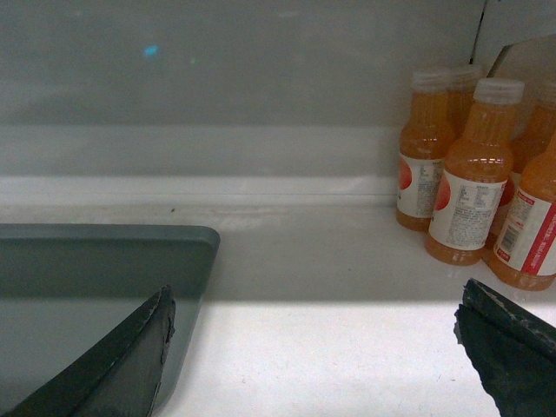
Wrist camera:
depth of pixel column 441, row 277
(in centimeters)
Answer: approx. 38.3 cm
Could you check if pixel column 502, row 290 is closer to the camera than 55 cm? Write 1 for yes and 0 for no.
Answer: 1
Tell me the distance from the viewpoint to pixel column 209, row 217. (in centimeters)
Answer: approx. 49.2 cm
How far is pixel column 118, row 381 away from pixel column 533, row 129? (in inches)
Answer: approx. 17.2 in
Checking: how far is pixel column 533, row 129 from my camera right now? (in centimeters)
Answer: approx. 36.5 cm
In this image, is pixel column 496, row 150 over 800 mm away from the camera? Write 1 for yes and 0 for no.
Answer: 0
